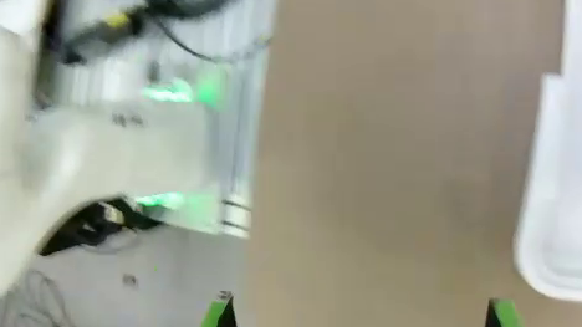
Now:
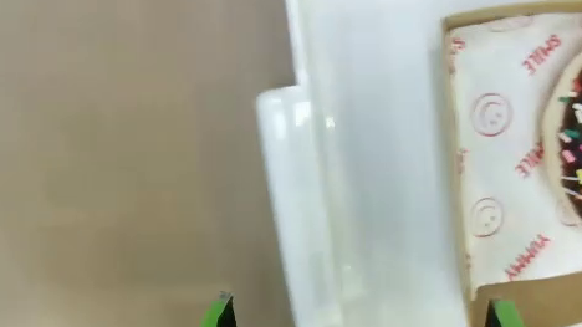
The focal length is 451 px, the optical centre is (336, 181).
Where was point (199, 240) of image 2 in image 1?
[482, 144]
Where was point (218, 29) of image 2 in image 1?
[523, 44]
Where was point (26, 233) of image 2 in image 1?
[369, 114]
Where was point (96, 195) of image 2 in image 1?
[430, 105]
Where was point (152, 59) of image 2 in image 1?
[487, 46]
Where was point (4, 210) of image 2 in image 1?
[357, 97]
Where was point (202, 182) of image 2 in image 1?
[495, 114]
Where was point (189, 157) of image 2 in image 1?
[492, 100]
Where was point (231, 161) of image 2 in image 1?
[513, 108]
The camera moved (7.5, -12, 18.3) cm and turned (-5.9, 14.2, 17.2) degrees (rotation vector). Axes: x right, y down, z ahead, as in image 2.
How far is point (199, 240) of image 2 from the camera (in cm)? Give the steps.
Same point in image 1: (482, 144)
Lens distortion: small
Without the rotation = (482, 144) rotated by (5.9, -14.2, -17.2) degrees = (345, 75)
Disparity in y = 75 - 240 = -165 px
Pixels from centre = 75 - 181 = -106 px
Depth = (focal length * move down - pixels from centre * move ahead) / disparity = (451 * (-12) - (-106) * 18.3) / (-165) = (-5412 - (-1939.8)) / (-165) = -3472.2 / (-165) = 21.0 cm
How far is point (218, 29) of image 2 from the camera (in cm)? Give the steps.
Same point in image 1: (523, 44)
Lens distortion: too large to triangulate
Depth by eye: about 17.8 cm
